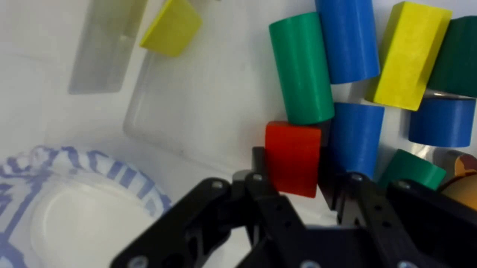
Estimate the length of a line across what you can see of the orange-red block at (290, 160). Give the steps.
Real size ≈ 4.2 cm
Edge pixels: (288, 193), (294, 125)
Size in pixels = √((294 − 288)² + (193 − 125)²) = 68 px
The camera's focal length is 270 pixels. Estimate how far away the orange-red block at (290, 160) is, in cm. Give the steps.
Depth = focal length × real size ÷ size in pixels = 270 × 4.2 ÷ 68 = 16.7 cm
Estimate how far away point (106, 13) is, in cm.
13.8
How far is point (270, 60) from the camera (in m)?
0.18
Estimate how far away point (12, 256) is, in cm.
20.0
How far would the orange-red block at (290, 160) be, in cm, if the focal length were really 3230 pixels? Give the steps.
Depth = focal length × real size ÷ size in pixels = 3230 × 4.2 ÷ 68 = 199.5 cm
